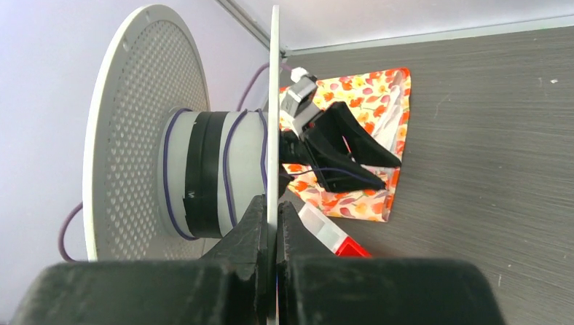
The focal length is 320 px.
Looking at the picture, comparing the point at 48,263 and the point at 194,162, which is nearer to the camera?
the point at 194,162

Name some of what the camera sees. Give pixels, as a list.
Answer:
- thin purple cable [225,167]

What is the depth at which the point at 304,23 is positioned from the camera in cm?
89.3

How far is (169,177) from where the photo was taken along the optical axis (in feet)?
0.524

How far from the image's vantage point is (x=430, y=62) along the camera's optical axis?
0.673 m

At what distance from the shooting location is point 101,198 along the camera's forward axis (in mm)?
111

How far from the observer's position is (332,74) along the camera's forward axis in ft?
2.818

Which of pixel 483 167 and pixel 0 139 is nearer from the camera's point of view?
pixel 483 167

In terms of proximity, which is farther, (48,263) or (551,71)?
(48,263)

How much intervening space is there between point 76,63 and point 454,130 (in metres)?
0.835

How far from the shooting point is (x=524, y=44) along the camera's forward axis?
1.841ft

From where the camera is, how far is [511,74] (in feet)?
1.816

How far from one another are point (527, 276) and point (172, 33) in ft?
1.712

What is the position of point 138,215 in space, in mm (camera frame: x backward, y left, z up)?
(-139, 66, -24)

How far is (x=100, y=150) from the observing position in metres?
0.110

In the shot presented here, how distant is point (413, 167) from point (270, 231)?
56.1 cm

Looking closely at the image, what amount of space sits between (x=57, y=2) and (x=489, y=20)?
91.0 centimetres

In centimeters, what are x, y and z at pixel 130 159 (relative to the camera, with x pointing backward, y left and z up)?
(-13.0, 6.5, 0.1)
